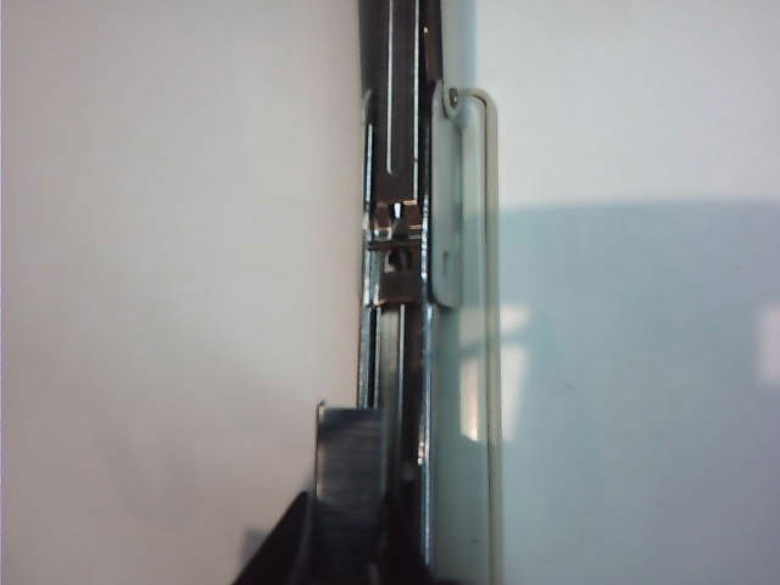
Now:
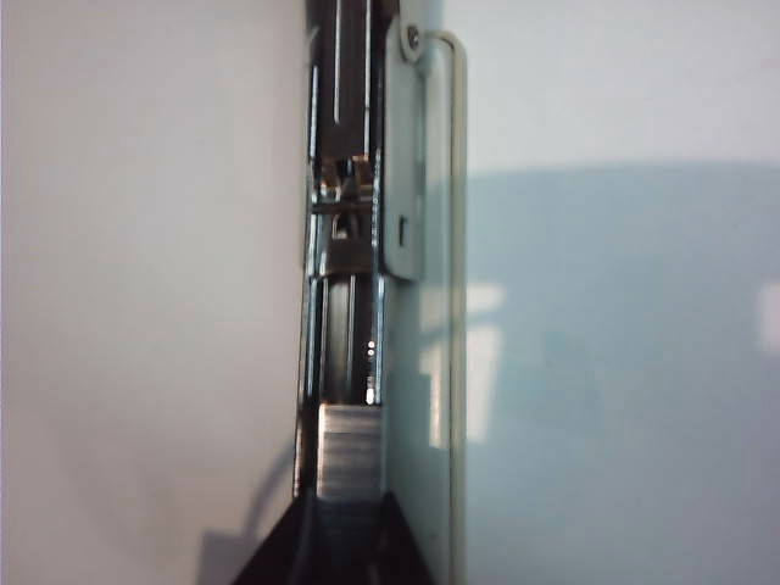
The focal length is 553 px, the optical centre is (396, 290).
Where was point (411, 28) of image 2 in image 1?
[452, 90]
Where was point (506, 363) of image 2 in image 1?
[533, 379]
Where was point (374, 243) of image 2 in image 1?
[423, 276]
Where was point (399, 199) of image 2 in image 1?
[443, 236]
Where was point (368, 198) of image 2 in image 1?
[417, 236]
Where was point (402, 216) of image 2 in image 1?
[445, 251]
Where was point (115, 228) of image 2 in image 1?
[178, 252]
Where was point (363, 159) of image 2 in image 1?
[412, 203]
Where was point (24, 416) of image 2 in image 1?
[87, 421]
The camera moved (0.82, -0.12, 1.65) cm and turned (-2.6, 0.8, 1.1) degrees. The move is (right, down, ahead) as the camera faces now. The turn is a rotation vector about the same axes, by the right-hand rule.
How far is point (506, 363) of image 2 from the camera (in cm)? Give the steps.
Match in image 1: (533, 379)
Lens distortion: small
Without the rotation = (533, 379) rotated by (2.6, -0.8, -1.1) degrees = (525, 351)
Parallax in x = 525 - 506 = 19 px
Pixels from centre = 525 - 396 = 129 px
Depth = (focal length * move right - pixels from centre * move ahead) / parallax = (553 * 0.82 - 129 * 1.65) / 19 = (453.46 - 212.85) / 19 = 240.61 / 19 = 12.7 cm
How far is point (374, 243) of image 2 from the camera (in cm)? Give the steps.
Match in image 1: (423, 276)
Lens distortion: small
Without the rotation = (423, 276) rotated by (2.6, -0.8, -1.1) degrees = (415, 250)
Parallax in x = 415 - 374 = 41 px
Pixels from centre = 415 - 396 = 19 px
Depth = (focal length * move right - pixels from centre * move ahead) / parallax = (553 * 0.82 - 19 * 1.65) / 41 = (453.46 - 31.35) / 41 = 422.11 / 41 = 10.3 cm
